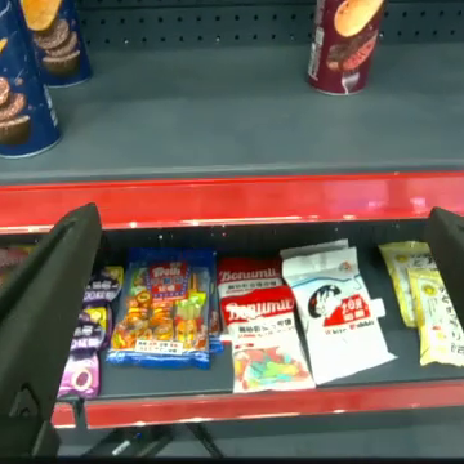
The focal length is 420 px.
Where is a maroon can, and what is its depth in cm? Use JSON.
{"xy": [342, 65], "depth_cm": 44.8}
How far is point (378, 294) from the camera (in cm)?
78.8
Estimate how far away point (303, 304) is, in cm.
72.0
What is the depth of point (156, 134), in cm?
40.9
